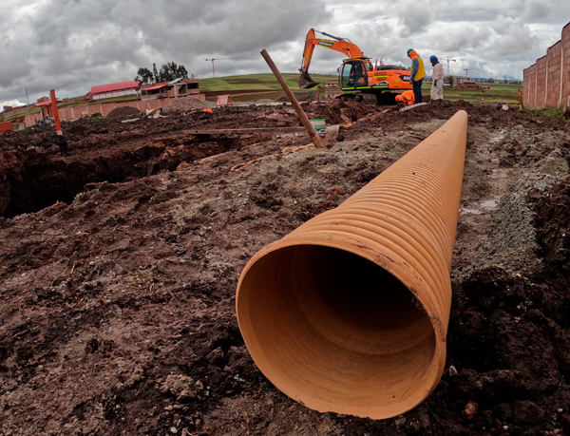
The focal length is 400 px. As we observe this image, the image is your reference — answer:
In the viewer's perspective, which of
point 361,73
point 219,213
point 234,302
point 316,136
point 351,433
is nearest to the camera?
point 351,433

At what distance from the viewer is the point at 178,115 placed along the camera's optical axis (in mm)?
22281

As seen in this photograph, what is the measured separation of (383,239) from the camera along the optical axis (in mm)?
1811

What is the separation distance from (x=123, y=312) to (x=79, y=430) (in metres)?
1.23

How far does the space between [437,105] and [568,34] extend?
5.03 metres

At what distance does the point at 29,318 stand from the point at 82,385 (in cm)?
117

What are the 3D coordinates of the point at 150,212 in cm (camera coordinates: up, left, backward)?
(8, 200, -591)

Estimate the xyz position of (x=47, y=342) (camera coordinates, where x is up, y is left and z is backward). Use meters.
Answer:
(-0.94, 1.79, -3.01)

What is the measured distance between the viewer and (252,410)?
7.45ft

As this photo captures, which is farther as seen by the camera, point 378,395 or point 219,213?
point 219,213

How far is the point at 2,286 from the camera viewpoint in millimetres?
4090

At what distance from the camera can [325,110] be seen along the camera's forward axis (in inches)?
634

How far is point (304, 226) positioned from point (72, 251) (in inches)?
145

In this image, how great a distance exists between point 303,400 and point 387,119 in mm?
12275

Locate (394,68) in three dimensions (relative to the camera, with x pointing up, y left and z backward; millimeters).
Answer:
(7472, -5497, -19938)

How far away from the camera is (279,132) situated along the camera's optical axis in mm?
11656

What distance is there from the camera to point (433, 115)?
13.4 m

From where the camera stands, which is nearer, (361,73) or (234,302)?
(234,302)

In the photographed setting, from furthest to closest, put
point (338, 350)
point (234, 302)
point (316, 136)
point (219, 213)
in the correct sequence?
point (316, 136)
point (219, 213)
point (234, 302)
point (338, 350)

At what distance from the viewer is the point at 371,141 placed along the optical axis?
8906mm

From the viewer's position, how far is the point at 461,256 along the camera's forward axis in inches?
162

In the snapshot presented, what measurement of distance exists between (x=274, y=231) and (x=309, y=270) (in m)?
2.20

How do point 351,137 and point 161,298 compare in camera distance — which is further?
point 351,137
